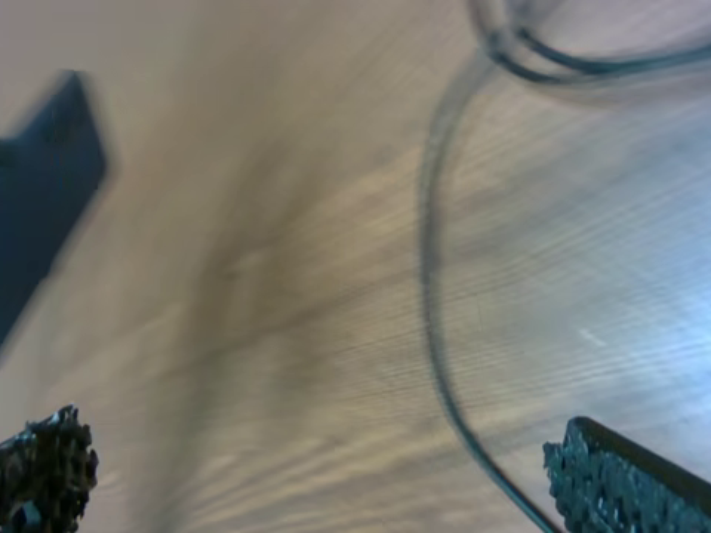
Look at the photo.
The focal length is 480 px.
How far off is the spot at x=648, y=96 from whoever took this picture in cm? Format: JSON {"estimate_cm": 20.9}
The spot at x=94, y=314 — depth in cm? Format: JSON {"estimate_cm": 70.1}
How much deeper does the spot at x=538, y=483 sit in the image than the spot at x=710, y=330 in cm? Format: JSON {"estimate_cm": 2.9}
